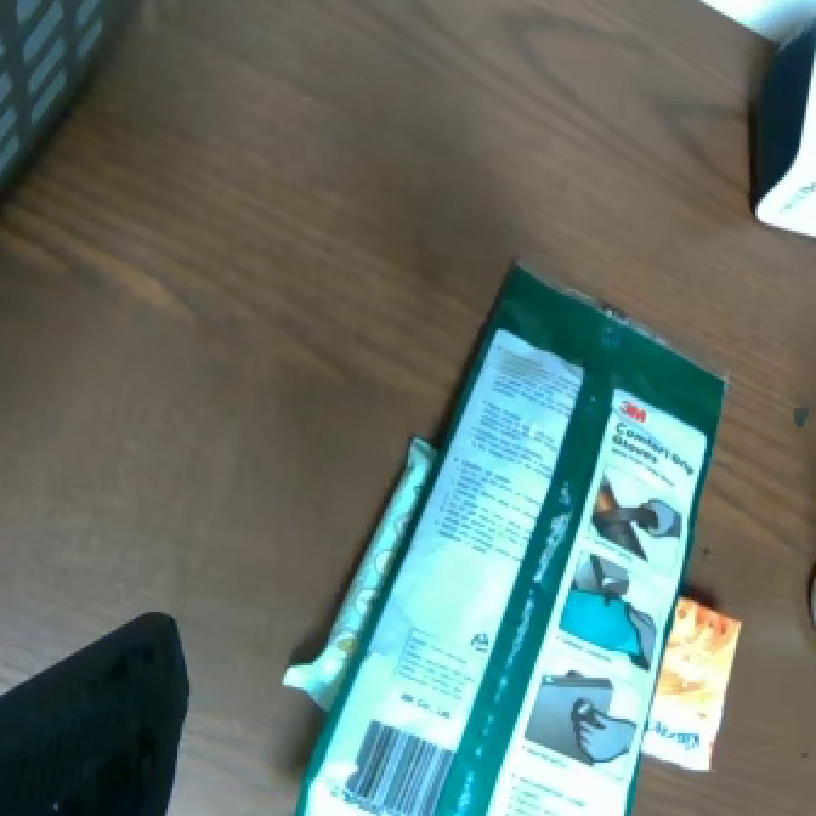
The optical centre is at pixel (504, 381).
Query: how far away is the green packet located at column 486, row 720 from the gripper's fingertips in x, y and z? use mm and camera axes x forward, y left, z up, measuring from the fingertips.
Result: (229, 7, -106)
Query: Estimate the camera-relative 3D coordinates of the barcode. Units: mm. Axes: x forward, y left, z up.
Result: (308, 42, -150)
